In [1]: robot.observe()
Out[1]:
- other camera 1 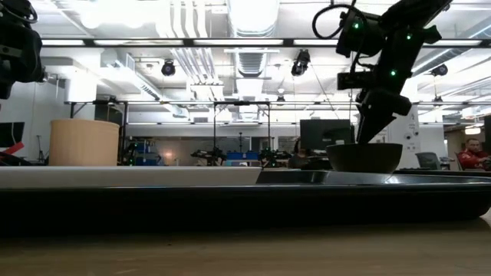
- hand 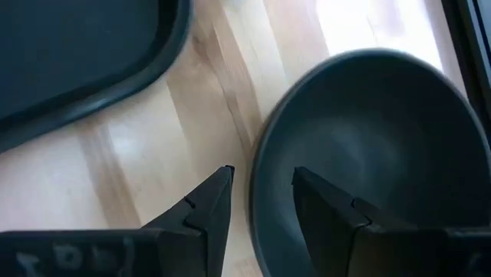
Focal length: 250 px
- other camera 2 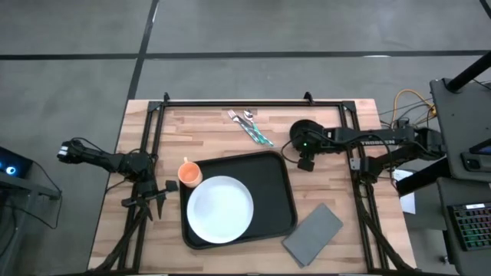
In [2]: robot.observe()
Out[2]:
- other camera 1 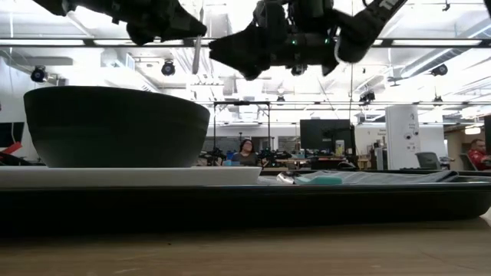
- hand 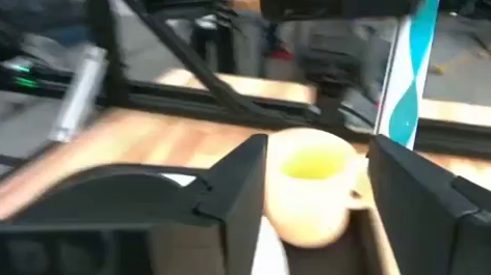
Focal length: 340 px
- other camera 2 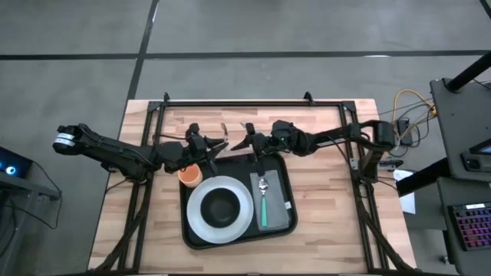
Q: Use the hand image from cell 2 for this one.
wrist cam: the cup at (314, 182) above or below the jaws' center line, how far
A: Down 114 millimeters
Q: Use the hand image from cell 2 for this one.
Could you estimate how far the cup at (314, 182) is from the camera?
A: 286 millimeters
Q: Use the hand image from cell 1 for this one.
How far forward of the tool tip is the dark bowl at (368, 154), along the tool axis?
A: 75 millimeters
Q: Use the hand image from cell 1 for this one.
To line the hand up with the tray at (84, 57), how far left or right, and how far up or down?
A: Left 111 millimeters / up 48 millimeters
